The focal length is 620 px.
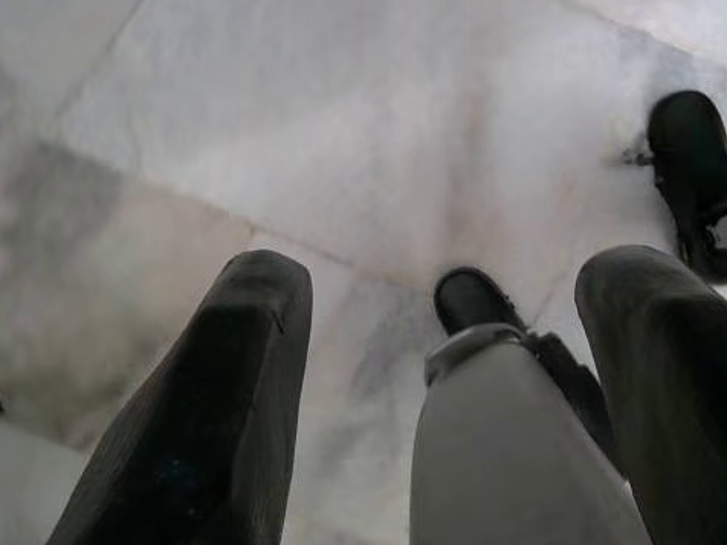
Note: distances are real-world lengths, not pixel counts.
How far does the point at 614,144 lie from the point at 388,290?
0.271 metres

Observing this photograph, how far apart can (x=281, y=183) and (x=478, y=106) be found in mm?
214

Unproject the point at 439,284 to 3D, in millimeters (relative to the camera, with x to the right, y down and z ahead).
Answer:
(62, 10, 500)

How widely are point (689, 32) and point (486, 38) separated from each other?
0.199m

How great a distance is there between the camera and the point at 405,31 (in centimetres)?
59.7

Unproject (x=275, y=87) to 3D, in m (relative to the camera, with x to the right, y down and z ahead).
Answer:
(-0.088, -0.186, 0.620)

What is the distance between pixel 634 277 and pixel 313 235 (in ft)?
1.844

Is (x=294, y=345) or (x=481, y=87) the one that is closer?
(x=294, y=345)

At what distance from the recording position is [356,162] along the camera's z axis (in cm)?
62.3

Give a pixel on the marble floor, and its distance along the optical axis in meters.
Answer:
[370,72], 0.607 meters

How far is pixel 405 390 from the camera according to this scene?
2.155ft

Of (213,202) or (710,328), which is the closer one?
(710,328)

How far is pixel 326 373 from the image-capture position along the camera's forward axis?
0.663 metres

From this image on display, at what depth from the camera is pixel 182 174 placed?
0.646m

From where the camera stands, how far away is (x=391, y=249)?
63.4cm

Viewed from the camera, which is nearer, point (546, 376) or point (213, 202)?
point (546, 376)

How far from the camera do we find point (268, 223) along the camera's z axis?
64.4cm

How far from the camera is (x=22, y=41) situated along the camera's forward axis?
641mm
